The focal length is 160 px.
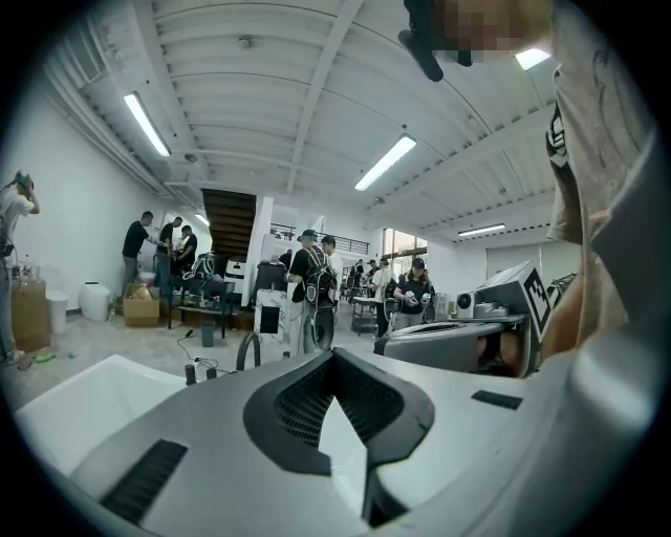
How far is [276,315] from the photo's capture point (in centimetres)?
229.6

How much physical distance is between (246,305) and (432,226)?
16.599ft

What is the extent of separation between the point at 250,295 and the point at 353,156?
3110 millimetres

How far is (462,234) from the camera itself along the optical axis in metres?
3.389

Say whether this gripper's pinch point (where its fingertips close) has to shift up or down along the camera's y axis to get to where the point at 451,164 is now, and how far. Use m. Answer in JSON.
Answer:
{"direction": "up", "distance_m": 1.509}

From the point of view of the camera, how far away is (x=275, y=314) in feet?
7.511

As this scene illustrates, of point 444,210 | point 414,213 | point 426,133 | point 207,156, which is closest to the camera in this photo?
point 426,133

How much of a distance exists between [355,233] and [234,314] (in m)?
4.921

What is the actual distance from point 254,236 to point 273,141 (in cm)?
176.2

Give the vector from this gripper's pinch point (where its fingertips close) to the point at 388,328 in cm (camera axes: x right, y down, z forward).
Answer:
(99.8, 107.9, 275.5)

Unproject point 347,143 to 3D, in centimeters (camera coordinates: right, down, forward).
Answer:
(15.3, -169.9, 178.4)

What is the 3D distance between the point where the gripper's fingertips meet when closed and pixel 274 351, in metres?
2.365

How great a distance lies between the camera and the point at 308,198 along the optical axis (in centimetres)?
307.5

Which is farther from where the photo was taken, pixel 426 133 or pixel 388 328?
pixel 388 328

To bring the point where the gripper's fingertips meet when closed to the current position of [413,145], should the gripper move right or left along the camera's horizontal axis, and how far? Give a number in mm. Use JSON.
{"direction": "right", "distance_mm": 815}

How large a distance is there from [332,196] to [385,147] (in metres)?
1.671

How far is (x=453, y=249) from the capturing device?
4862mm

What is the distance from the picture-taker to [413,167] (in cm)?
203.7

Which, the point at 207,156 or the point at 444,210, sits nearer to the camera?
the point at 207,156

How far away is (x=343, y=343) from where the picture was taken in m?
2.697

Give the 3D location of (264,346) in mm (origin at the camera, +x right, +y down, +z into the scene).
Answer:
(-1056, 1135, 2099)

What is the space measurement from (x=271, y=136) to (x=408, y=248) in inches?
216.02

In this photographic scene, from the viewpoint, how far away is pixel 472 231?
3131 millimetres

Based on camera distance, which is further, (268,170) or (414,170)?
(268,170)

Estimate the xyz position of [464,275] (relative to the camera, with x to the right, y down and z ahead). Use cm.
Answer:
(435.5, 17.8, 450.2)

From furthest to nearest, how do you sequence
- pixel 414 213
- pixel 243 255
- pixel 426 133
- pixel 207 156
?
pixel 243 255 → pixel 414 213 → pixel 207 156 → pixel 426 133

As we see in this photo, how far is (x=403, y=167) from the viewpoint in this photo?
2.087 m
